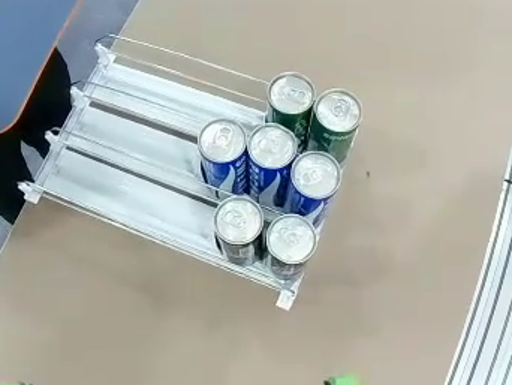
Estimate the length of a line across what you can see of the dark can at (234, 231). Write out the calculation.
Actual span: about 4.7 cm
Edges: (214, 231), (261, 231)
Apparent span = 261 - 214 = 47 px
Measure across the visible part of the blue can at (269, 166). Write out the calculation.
Actual span: about 4.1 cm
Edges: (249, 166), (289, 166)
Apparent span = 289 - 249 = 40 px
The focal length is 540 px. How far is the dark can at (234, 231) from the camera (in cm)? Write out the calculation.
Distance = focal length * actual span / apparent span = 540 * 4.7 / 47 = 54.0 cm
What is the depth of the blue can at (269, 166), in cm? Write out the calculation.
Distance = focal length * actual span / apparent span = 540 * 4.1 / 40 = 55.4 cm
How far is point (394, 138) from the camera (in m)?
0.680
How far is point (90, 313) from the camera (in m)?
0.665
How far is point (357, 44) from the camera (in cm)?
72.4
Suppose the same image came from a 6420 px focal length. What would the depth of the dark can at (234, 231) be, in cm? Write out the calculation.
Distance = focal length * actual span / apparent span = 6420 * 4.7 / 47 = 642.0 cm
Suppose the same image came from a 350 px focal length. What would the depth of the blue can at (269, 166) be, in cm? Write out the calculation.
Distance = focal length * actual span / apparent span = 350 * 4.1 / 40 = 35.9 cm
